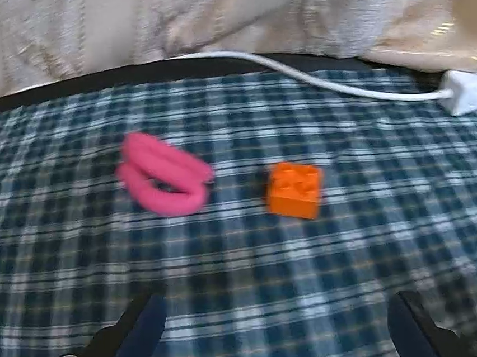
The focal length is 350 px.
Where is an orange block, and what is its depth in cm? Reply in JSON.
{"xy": [293, 190], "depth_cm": 22.2}
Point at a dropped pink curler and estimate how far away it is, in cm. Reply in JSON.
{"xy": [147, 155], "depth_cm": 22.9}
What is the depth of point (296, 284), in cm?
19.9
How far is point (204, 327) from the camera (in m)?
0.177
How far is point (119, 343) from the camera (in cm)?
7.6
